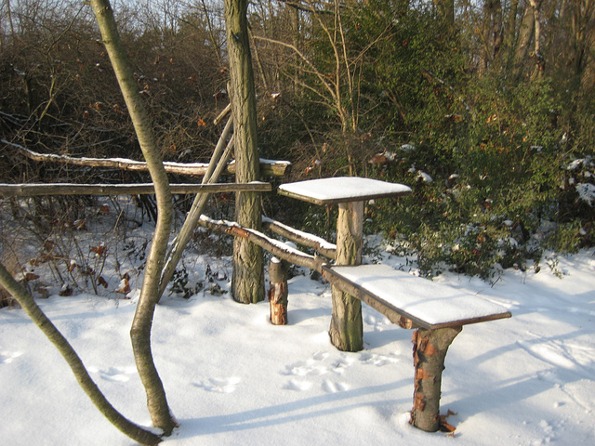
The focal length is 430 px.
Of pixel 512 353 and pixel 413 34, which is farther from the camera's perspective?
pixel 413 34

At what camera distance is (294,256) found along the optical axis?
3480mm

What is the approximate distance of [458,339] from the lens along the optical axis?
3.58m

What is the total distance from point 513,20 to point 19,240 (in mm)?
8038

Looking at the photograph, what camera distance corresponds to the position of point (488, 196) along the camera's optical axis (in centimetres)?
548

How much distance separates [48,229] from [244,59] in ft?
8.92

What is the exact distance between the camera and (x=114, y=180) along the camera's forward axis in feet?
20.2

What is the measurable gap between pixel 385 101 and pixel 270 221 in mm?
3255

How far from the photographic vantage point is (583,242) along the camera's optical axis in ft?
21.2

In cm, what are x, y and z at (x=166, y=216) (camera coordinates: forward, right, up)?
(182, -55, 3)

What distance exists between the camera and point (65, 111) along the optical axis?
572cm

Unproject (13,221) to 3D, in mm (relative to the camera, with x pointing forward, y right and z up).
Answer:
(4344, -2875, 14)

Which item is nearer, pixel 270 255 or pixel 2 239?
pixel 2 239

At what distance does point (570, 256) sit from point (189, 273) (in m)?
5.28

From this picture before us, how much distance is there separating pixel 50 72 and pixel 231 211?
2.85m

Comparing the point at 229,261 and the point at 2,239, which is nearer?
the point at 2,239

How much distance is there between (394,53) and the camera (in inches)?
238

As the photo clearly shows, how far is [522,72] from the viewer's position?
233 inches

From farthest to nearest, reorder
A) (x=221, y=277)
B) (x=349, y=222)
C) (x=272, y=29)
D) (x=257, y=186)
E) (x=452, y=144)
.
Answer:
(x=272, y=29)
(x=452, y=144)
(x=221, y=277)
(x=257, y=186)
(x=349, y=222)

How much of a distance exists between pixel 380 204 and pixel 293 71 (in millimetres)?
2438

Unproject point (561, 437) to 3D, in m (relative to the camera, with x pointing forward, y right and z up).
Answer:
(2.38, 1.46, -1.19)

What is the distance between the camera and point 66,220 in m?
4.53

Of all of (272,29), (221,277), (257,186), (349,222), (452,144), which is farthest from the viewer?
(272,29)
